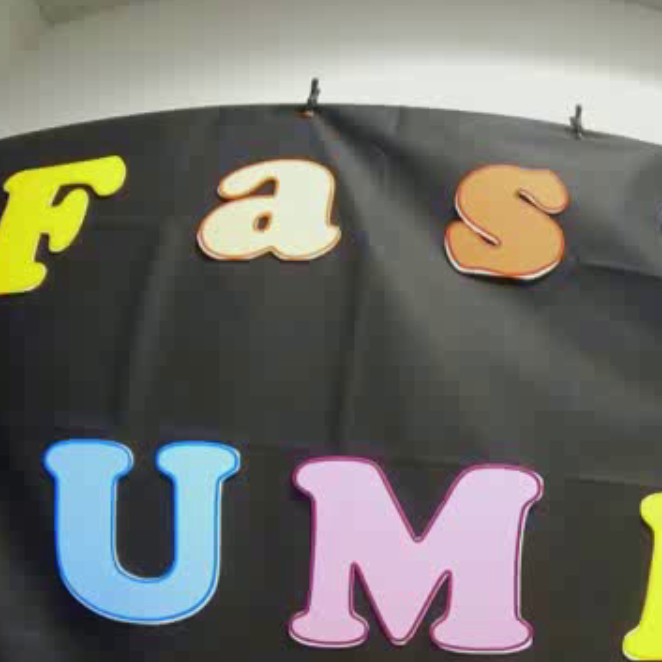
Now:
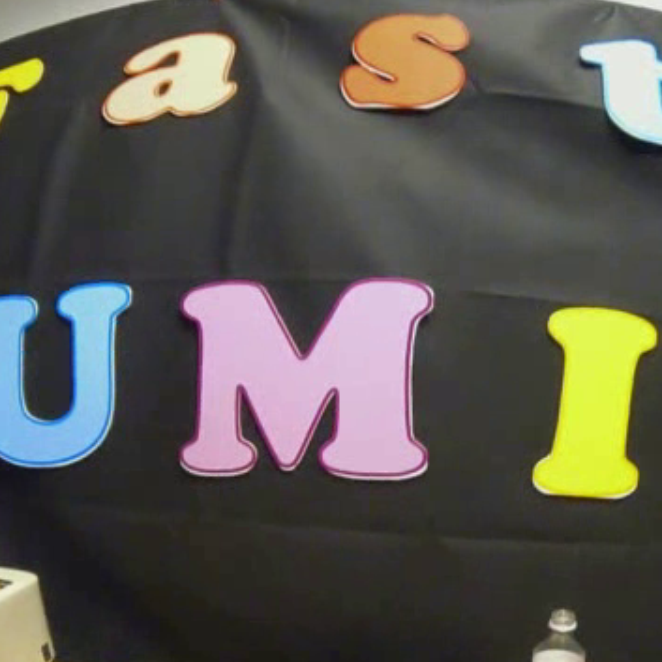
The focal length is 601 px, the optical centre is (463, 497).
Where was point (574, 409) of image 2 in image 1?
[660, 585]
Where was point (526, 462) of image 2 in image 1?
[616, 633]
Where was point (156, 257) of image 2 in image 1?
[261, 417]
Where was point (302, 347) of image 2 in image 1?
[417, 530]
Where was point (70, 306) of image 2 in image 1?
[171, 462]
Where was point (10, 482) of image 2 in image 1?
[97, 633]
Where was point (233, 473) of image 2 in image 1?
[344, 645]
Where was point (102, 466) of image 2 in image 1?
[203, 627]
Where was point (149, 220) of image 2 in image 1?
[251, 375]
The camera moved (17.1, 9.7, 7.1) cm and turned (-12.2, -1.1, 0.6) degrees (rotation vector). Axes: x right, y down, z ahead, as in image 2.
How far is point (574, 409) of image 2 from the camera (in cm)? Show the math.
Same point in image 1: (660, 585)
Lens distortion: too large to triangulate
Estimated depth ≈ 83.6 cm
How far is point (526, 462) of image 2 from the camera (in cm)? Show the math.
Same point in image 1: (616, 633)
Lens distortion: too large to triangulate
Estimated depth ≈ 84.0 cm
